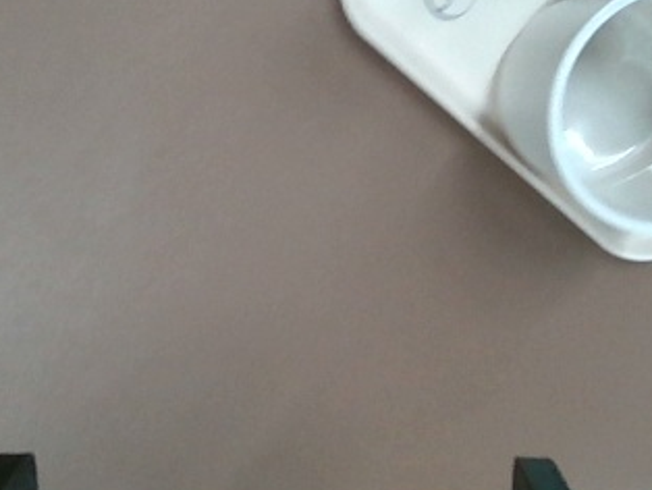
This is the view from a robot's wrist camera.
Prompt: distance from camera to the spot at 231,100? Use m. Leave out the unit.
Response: 0.368

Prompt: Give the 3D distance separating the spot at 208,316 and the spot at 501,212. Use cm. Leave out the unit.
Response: 15.2

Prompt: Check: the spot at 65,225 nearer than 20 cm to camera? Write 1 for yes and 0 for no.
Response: 0

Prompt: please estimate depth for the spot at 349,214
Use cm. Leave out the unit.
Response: 38.8

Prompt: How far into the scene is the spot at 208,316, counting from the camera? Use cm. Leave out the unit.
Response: 39.8

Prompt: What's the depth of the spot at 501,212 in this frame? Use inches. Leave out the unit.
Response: 15.5

